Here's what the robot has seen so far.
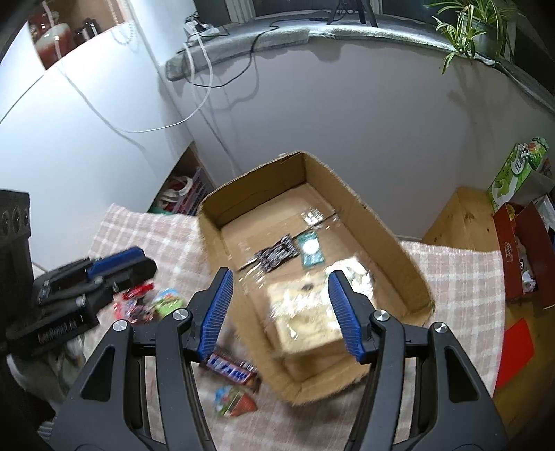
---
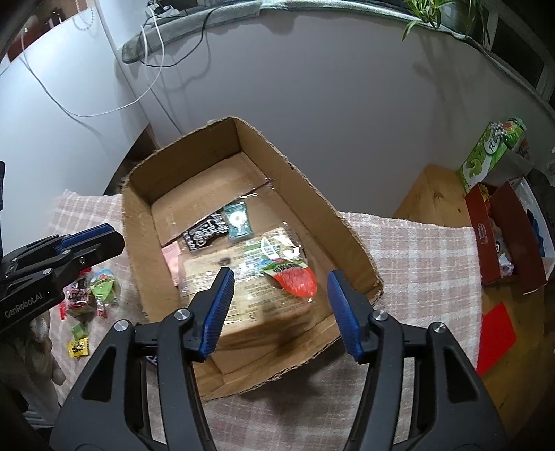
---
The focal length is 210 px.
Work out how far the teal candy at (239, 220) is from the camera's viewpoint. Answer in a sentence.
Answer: The teal candy at (239, 220) has a depth from the camera of 23.2 centimetres.
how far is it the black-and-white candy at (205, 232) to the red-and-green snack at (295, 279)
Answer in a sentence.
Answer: The red-and-green snack at (295, 279) lies at a distance from the black-and-white candy at (205, 232) of about 12.2 centimetres.
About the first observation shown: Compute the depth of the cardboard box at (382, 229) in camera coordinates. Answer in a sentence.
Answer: The cardboard box at (382, 229) appears at a camera distance of 20.3 centimetres.
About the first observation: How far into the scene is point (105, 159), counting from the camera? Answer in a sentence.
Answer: Point (105, 159) sits 38.8 centimetres from the camera.
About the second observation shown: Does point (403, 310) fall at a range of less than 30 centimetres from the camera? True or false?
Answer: True
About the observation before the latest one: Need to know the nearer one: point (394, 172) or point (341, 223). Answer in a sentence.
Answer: Of point (394, 172) and point (341, 223), nearest the camera position is point (341, 223).
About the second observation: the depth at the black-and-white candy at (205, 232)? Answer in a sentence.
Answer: The range from the camera to the black-and-white candy at (205, 232) is 22.7 centimetres.
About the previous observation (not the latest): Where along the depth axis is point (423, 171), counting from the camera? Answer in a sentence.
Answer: As far as I can tell, point (423, 171) is 55.6 centimetres from the camera.
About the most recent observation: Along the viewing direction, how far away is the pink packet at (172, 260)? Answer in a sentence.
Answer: In camera coordinates, the pink packet at (172, 260) has a depth of 21.6 centimetres.
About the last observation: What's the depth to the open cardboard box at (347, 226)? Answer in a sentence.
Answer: From where the picture was taken, the open cardboard box at (347, 226) is about 15.8 centimetres away.
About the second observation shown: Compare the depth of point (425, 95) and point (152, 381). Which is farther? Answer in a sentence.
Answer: Seen from the camera, of point (425, 95) and point (152, 381) the further one is point (425, 95).
